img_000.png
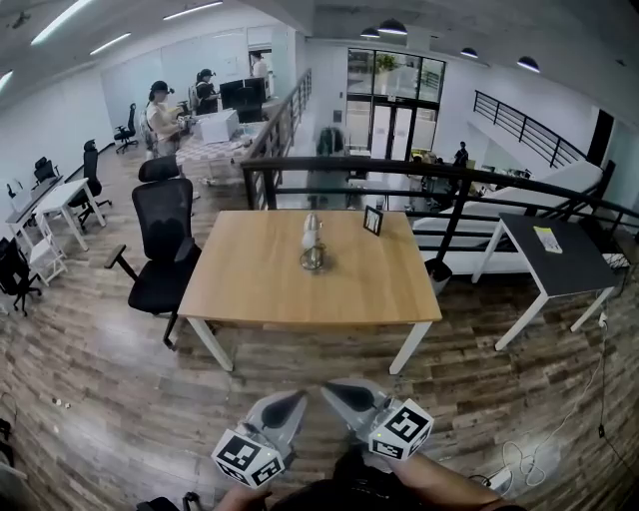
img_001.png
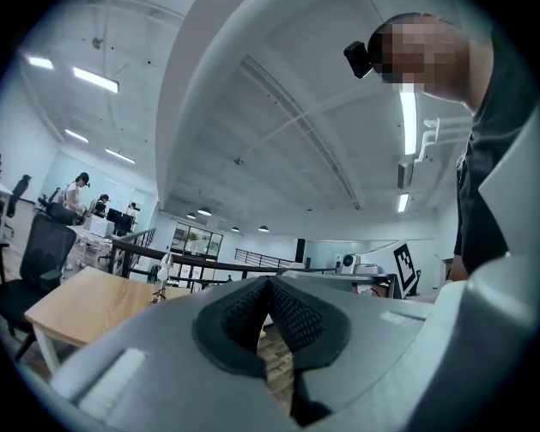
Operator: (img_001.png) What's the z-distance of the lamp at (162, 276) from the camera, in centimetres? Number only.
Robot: 46
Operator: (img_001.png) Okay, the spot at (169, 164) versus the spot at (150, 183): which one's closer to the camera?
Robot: spot at (169, 164)
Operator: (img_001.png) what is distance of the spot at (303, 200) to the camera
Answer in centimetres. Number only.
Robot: 534
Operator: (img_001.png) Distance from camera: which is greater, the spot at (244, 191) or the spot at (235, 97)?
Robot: spot at (244, 191)
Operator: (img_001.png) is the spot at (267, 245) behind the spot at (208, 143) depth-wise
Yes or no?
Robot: Yes
